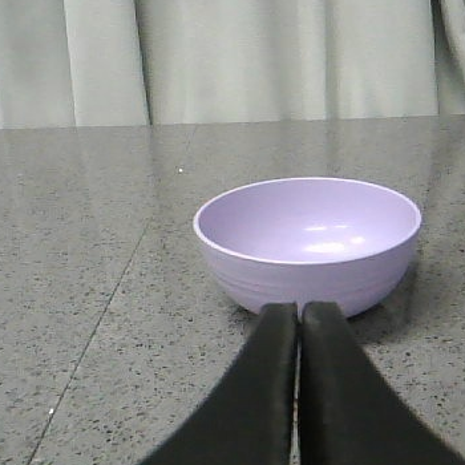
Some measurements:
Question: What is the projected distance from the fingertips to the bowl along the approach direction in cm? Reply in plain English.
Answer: 29.8 cm from the fingertips.

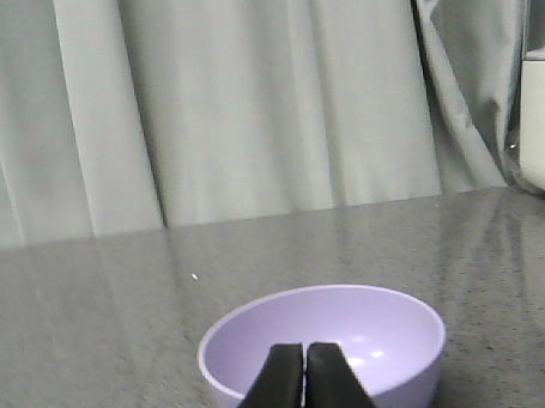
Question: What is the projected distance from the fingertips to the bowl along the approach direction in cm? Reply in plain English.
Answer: 22.0 cm from the fingertips.

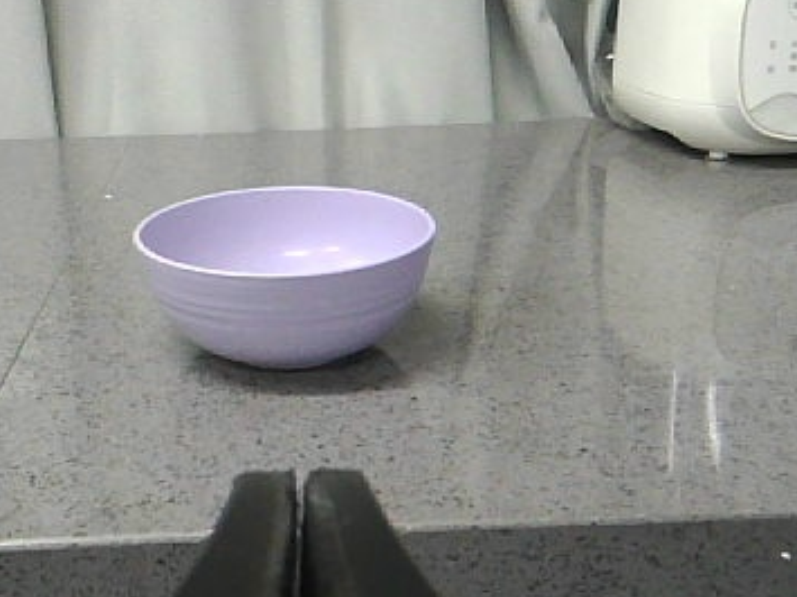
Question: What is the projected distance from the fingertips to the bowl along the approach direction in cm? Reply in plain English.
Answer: 30.4 cm from the fingertips.

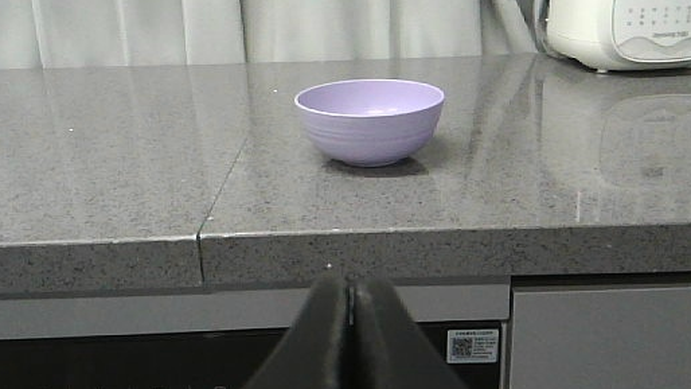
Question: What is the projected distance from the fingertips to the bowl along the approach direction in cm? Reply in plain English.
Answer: 41.2 cm from the fingertips.

